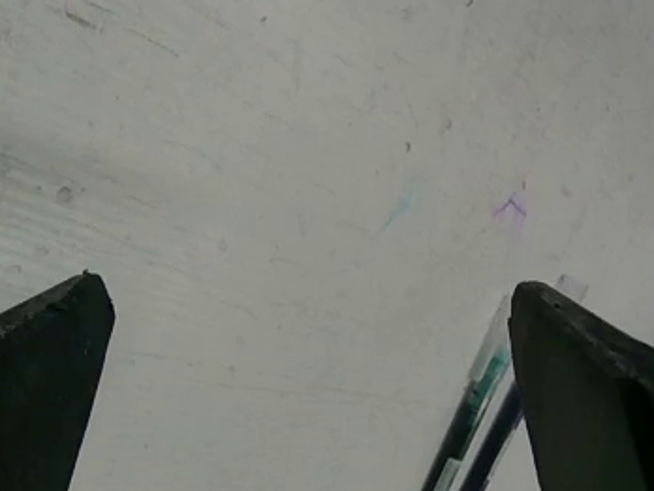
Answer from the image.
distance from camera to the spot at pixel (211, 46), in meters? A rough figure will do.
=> 0.20 meters.
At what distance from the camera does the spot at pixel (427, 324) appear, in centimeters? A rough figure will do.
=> 31 centimeters.
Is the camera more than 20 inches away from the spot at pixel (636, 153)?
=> No.
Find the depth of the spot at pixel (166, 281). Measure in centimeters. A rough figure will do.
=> 22 centimeters.
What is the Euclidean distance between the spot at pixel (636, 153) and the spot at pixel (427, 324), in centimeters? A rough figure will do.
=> 16 centimeters.
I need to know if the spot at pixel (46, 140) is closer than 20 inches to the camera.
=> Yes.
